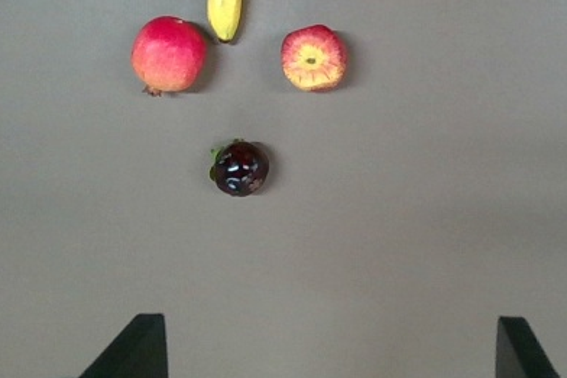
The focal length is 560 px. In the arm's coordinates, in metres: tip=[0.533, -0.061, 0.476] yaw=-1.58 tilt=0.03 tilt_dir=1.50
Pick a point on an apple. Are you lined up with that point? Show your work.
Apple: pixel (314, 58)
Spot straight below the gripper: (371, 151)
Gap right in the picture ≈ -0.054 m
Gap up in the picture ≈ 0.104 m
Picture right, in the arm's axes = (cos(yaw), sin(yaw)) = (cos(-1.58), sin(-1.58)) = (-0.009, -1.000)
Picture up, in the arm's axes = (-sin(yaw), cos(yaw)) = (1.000, -0.009)
Move = gap right × picture right + gap up × picture up = -0.054 × (-0.009, -1.000) + 0.104 × (1.000, -0.009) = (0.104, 0.053) m
Target = tip + move = (0.533, -0.061) + (0.104, 0.053) = (0.637, -0.008) m
Length of the move = √(0.104² + 0.053²) = 0.117 m
Lined up (within 0.02 m)? 0.117 ≥ 0.02, so no
